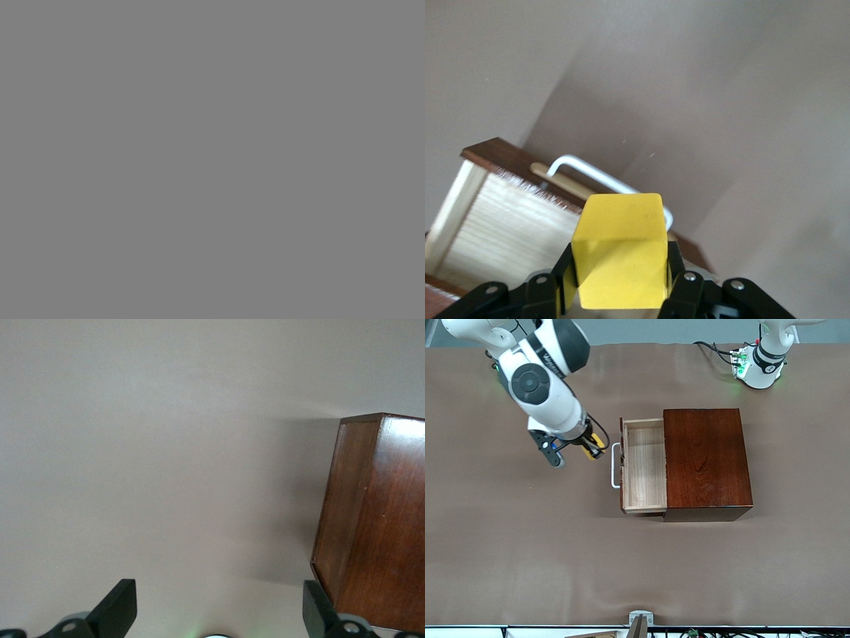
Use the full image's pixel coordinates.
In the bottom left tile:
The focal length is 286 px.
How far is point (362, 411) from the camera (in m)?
0.611
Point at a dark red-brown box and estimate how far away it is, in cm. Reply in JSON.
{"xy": [397, 543], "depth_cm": 44.4}
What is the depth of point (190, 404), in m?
0.631
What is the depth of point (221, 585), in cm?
70.9
